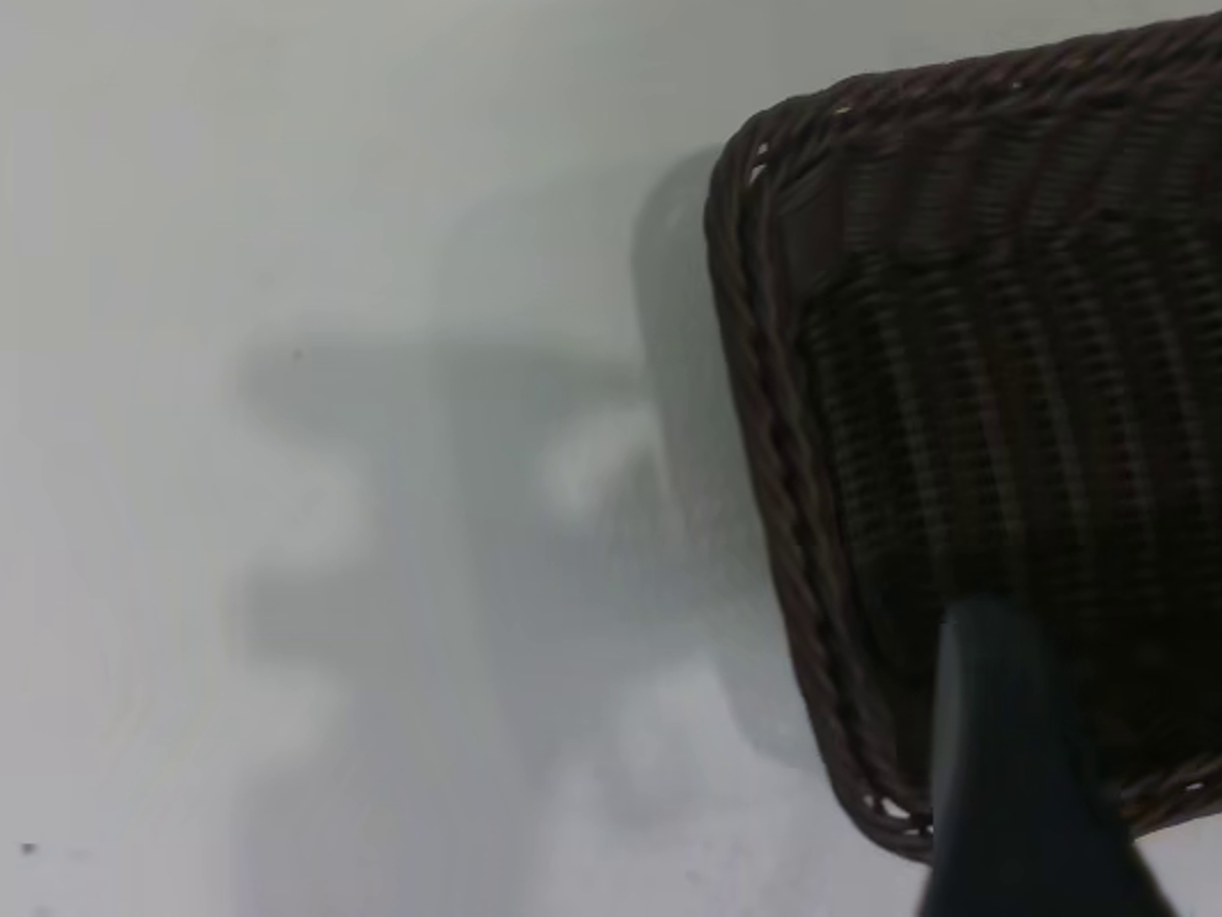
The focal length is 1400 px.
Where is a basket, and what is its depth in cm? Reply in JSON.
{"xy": [1044, 393], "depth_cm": 44.2}
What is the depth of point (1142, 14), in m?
0.481
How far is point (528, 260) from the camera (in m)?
0.450
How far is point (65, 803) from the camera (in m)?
0.420
